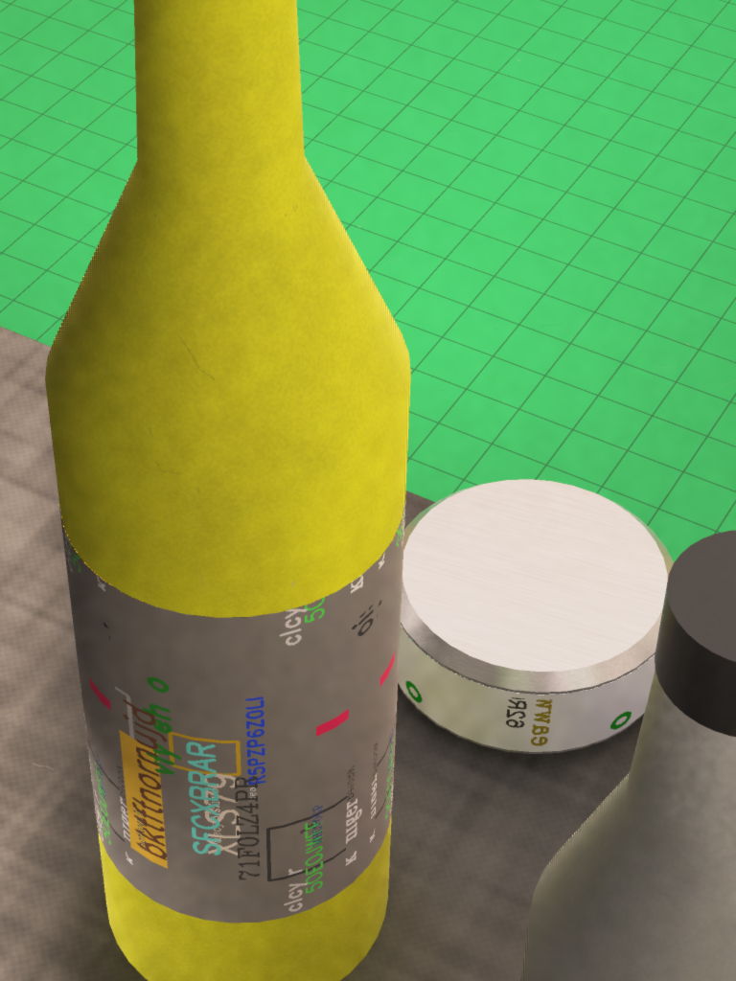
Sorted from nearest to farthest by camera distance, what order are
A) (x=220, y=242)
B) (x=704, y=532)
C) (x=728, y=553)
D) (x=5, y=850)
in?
(x=728, y=553) < (x=220, y=242) < (x=5, y=850) < (x=704, y=532)

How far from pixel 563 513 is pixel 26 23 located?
1.586m

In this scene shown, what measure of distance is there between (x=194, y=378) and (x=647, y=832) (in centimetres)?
12.2

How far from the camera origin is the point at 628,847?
36.3 cm

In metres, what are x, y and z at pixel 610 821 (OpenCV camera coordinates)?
(0.043, 0.059, 0.370)

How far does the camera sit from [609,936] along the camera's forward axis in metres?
0.369

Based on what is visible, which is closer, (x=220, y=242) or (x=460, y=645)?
(x=220, y=242)

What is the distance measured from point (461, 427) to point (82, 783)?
1091mm

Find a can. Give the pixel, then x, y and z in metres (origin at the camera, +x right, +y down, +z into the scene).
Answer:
[530, 615], at (0.046, 0.035, 0.591)

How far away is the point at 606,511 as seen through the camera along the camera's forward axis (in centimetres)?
62.2

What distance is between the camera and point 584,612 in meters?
0.592

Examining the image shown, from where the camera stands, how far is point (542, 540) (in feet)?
2.008

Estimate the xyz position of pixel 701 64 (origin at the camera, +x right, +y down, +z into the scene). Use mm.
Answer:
(327, -419, 2050)

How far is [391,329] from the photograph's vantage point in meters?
0.429

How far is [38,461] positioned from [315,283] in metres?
0.300

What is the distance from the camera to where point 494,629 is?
0.586 m

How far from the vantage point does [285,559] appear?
424 millimetres

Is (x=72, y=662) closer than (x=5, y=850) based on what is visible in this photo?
No
